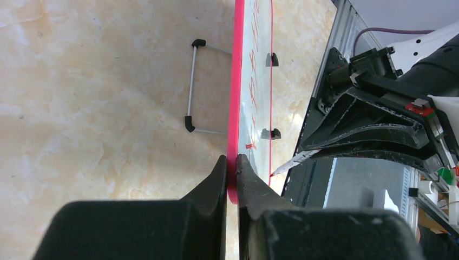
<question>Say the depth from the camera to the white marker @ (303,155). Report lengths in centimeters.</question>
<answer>27.7cm</answer>
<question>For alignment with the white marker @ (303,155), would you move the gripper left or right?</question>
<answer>Right</answer>
